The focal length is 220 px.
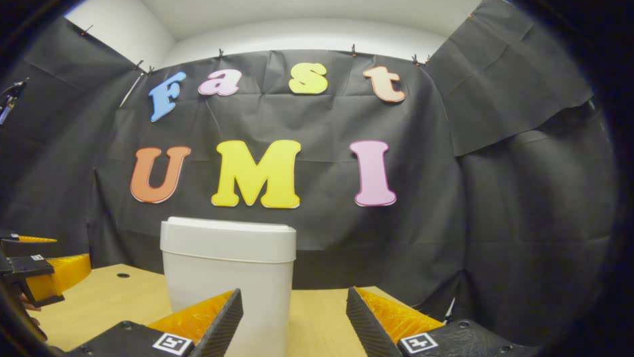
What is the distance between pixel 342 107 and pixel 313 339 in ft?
3.17

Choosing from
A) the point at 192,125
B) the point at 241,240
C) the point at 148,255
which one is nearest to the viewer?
the point at 241,240

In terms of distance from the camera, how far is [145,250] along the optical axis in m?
0.66

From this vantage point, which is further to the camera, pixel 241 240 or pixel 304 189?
pixel 304 189

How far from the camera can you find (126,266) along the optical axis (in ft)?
1.95

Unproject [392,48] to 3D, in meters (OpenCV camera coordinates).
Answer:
(0.495, -0.934, 1.059)

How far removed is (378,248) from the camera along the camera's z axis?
0.76 meters

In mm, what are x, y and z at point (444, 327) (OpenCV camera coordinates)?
(65, 77, 64)

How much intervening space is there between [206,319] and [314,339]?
16.78 inches

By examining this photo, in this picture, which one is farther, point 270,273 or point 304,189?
point 304,189

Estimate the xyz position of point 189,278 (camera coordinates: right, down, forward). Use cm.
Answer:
(-17.0, 15.0, 22.3)

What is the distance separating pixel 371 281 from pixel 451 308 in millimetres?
509

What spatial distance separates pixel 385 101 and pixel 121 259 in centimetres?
152.4

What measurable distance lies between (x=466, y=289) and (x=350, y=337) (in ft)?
2.24

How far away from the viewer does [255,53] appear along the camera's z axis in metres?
1.02

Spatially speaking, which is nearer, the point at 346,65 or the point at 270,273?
the point at 270,273

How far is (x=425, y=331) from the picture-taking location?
2.84 inches

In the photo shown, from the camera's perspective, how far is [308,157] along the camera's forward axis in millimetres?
843

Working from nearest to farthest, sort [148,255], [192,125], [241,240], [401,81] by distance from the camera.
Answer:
[241,240] < [148,255] < [192,125] < [401,81]

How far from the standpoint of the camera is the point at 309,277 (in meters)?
0.72

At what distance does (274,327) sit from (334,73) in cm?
114.6

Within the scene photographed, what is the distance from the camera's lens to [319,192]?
2.632 ft

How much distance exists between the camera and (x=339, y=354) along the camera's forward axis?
293mm
